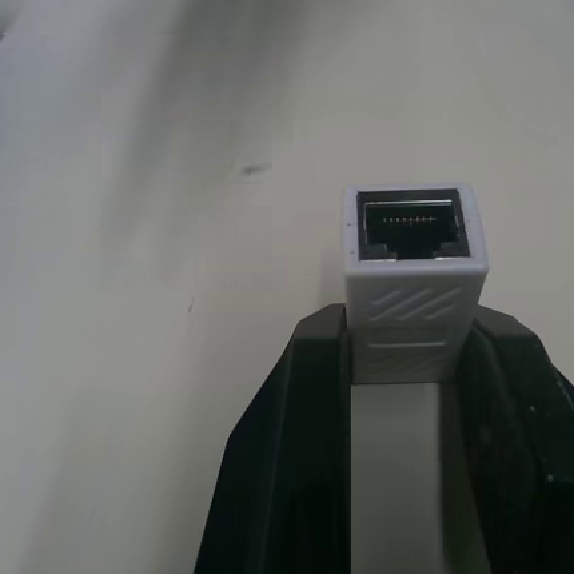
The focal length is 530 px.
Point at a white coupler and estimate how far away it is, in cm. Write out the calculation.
Location: (411, 276)
Edges: (346, 285), (484, 282)
Apparent size = √((484 - 346)² + (285 - 282)²) = 138 px
True size ≈ 2.0 cm
Depth = focal length · true size / apparent size = 530 · 2.0 / 138 = 7.7 cm
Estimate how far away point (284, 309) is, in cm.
10.8
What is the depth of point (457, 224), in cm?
7.9
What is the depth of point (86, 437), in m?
0.096
